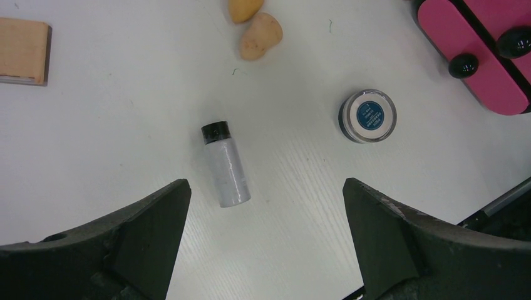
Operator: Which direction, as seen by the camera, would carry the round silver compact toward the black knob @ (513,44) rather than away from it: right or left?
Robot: right
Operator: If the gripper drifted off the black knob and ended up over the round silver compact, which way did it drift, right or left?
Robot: left
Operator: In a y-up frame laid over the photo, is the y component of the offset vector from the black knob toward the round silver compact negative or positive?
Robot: negative
